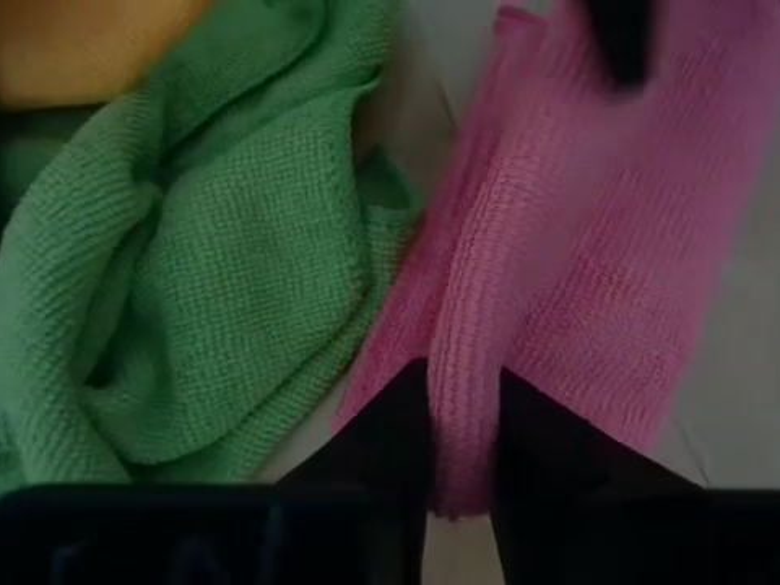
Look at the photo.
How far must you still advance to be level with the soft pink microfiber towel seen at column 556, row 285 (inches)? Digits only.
0.6
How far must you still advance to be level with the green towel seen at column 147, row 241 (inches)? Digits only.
1.1
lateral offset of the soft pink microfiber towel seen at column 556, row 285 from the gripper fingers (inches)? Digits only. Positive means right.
+0.9
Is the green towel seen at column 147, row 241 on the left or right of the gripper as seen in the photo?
left
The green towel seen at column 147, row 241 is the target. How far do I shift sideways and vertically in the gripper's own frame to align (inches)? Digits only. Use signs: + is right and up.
-3.0, +1.0
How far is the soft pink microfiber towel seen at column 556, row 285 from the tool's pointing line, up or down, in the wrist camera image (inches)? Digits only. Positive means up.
+0.7
